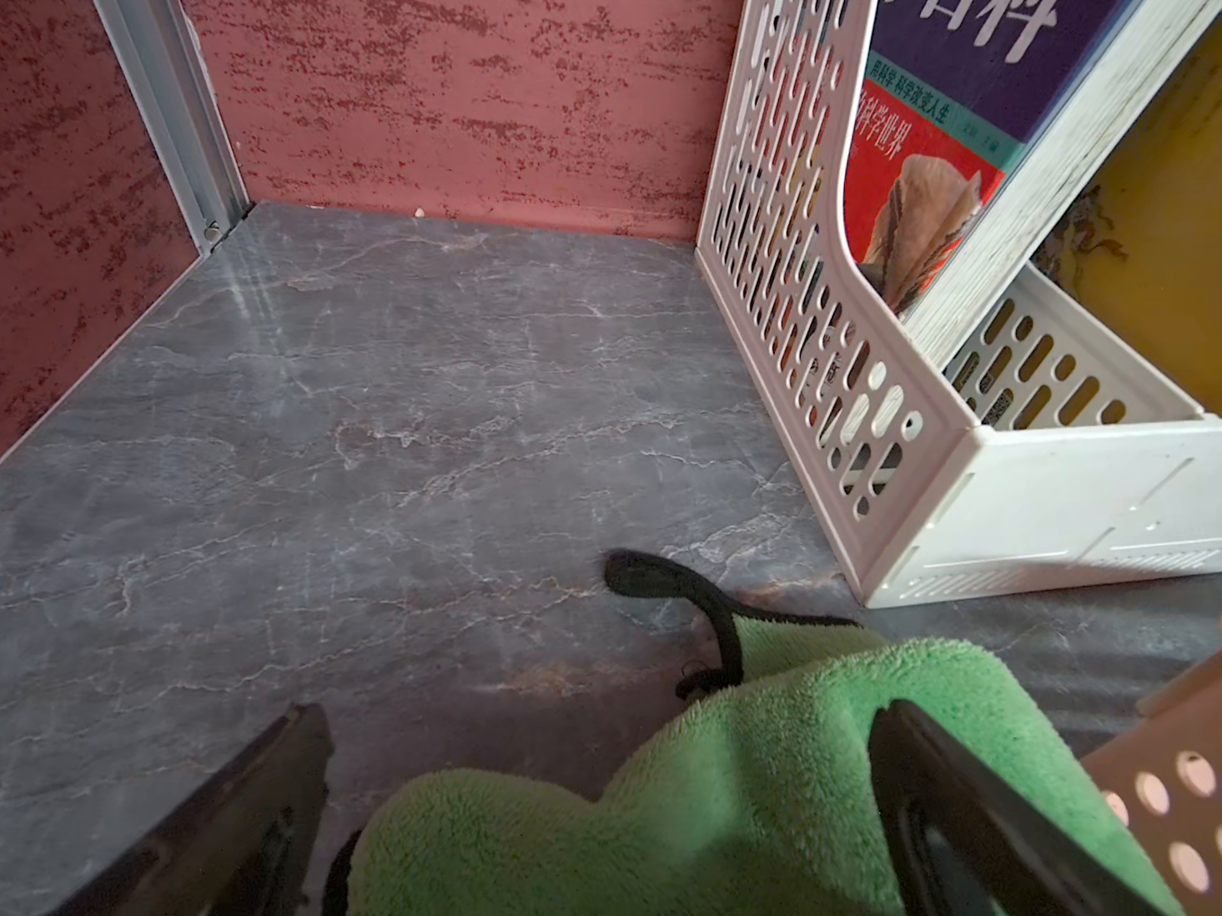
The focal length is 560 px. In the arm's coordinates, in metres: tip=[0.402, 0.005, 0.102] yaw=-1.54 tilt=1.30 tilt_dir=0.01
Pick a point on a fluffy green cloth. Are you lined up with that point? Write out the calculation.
Fluffy green cloth: at (485, 844)
Going straight down, the gripper lands at: (581, 818)
Offset right in the picture ≈ -0.021 m
Offset up in the picture ≈ -0.004 m
Picture right, in the arm's axes = (cos(yaw), sin(yaw)) = (cos(-1.54), sin(-1.54)) = (0.031, -1.000)
Picture up, in the arm's axes = (-sin(yaw), cos(yaw)) = (1.000, 0.031)
Move = offset right × picture right + offset up × picture up = -0.021 × (0.031, -1.000) + (-0.004) × (1.000, 0.031) = (-0.005, 0.021) m
Target = tip + move = (0.402, 0.005) + (-0.005, 0.021) = (0.397, 0.026) m
Length of the move = √((-0.005)² + 0.021²) = 0.022 m
Lined up (within 0.02 m)? 0.022 ≥ 0.02, so no
